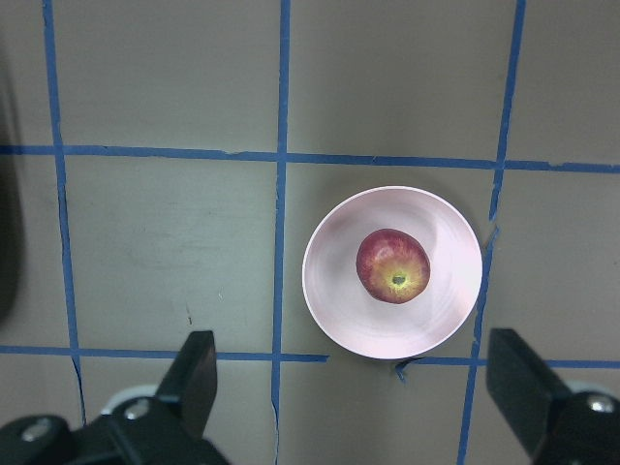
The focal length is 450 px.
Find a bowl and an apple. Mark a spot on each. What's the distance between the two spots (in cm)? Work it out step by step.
Bowl: at (373, 328), depth ≈ 52.0 cm
Apple: at (392, 265), depth ≈ 43.7 cm
Offset across the image ≈ 7.9 cm
Depth offset = 52.0 - 43.7 = 8.3 cm
Straight-line distance = √(offset across the image² + depth offset²) = √(7.9² + 8.3²) = 11.5 cm
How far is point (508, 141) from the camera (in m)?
0.487
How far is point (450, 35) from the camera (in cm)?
46.2
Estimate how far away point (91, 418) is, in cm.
55.0
